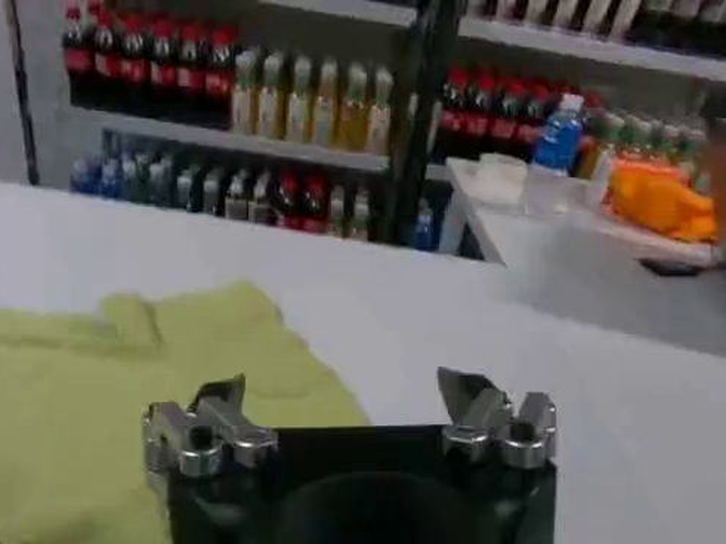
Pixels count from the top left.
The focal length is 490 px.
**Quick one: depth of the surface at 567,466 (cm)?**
35.9cm

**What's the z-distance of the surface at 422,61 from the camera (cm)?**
111.1cm

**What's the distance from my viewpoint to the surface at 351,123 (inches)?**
50.4in

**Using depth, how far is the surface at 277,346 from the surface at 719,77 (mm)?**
1405mm

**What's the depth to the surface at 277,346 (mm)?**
410mm

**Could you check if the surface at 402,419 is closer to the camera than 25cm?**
no

